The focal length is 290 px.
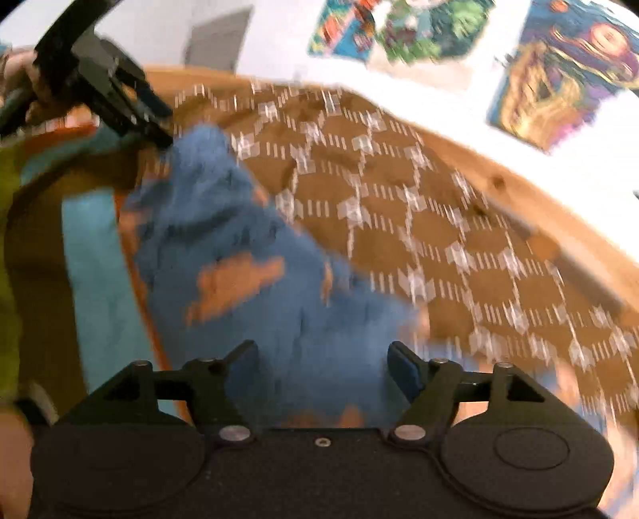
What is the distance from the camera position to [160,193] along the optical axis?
27.2 centimetres

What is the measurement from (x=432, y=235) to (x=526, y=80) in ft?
1.169

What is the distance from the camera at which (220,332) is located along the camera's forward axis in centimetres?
21.8

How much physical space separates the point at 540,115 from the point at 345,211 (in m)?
0.392

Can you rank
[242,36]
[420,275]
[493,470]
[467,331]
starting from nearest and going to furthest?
1. [493,470]
2. [467,331]
3. [420,275]
4. [242,36]

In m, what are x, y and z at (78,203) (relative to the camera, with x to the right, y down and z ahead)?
(-0.254, -0.076, 0.228)

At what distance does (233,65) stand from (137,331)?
4.137ft

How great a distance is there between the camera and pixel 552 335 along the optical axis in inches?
10.62

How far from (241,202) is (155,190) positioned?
98 mm

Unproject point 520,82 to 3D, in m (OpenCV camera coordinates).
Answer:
(0.342, -0.334, 0.349)

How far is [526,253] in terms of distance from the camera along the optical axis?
0.343m

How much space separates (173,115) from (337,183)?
0.750ft

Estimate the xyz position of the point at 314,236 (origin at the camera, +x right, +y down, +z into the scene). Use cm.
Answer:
(-0.8, -4.1, 30.8)

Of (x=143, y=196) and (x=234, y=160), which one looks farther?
(x=234, y=160)

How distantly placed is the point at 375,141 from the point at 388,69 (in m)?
0.303

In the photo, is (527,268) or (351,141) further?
(351,141)

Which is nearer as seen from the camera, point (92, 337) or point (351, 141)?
point (92, 337)

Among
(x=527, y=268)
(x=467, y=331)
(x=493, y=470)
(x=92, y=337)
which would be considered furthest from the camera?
(x=527, y=268)

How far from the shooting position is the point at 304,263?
10.56 inches

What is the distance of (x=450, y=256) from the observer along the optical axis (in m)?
0.346

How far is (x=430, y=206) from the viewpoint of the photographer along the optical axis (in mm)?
367

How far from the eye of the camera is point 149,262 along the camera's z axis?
0.247 meters

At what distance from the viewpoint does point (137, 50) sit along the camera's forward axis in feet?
4.001
